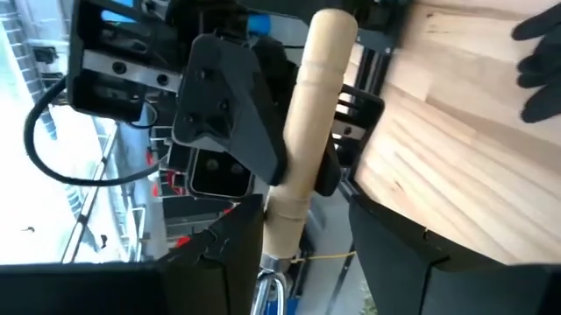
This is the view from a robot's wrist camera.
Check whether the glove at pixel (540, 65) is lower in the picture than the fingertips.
no
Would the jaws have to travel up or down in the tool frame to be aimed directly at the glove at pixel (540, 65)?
up
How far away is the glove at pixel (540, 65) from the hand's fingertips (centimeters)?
around 33.9 centimeters
